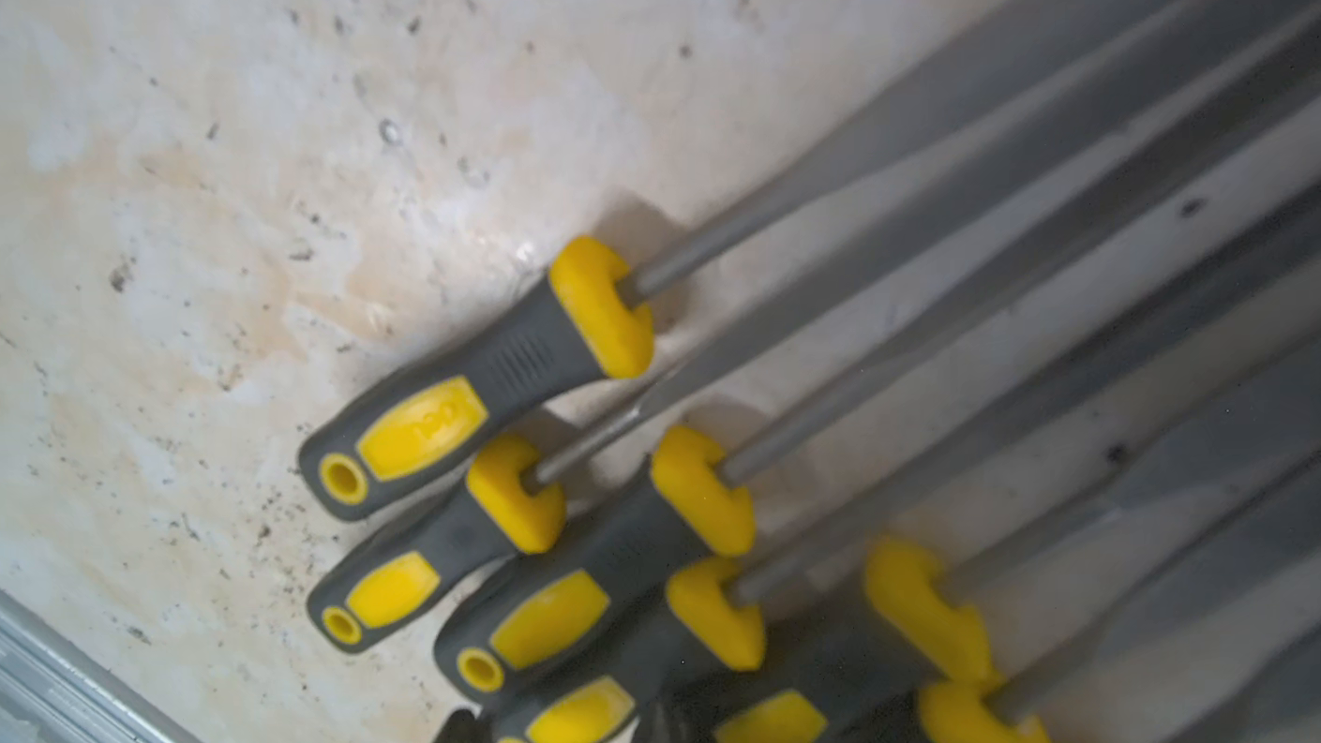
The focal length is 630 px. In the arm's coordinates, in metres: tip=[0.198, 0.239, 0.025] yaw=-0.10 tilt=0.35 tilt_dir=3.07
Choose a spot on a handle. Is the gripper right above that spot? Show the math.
Handle: at (581, 717)
Spot straight below the gripper: (581, 710)
Error right in the image ≈ 0.002 m
Error up in the image ≈ 0.007 m
Image right, in the arm's axes = (cos(yaw), sin(yaw)) = (cos(-0.10), sin(-0.10)) = (0.995, -0.100)
Image up, in the arm's axes = (-sin(yaw), cos(yaw)) = (0.100, 0.995)
Move = error right × image right + error up × image up = 0.002 × (0.995, -0.100) + 0.007 × (0.100, 0.995) = (0.003, 0.007) m
New position = tip + move = (0.198, 0.239) + (0.003, 0.007) = (0.201, 0.246) m
Distance to move = √(0.003² + 0.007²) = 0.008 m
Lined up (within 0.02 m)? 0.008 < 0.02, so yes
